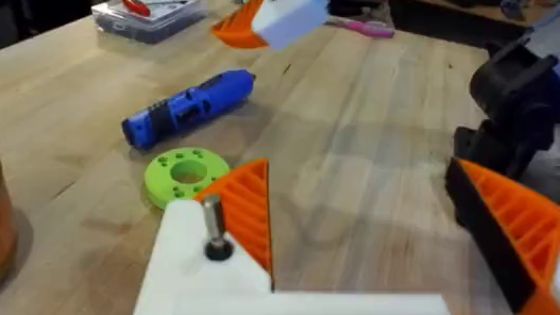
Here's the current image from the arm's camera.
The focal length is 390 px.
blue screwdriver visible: Yes.
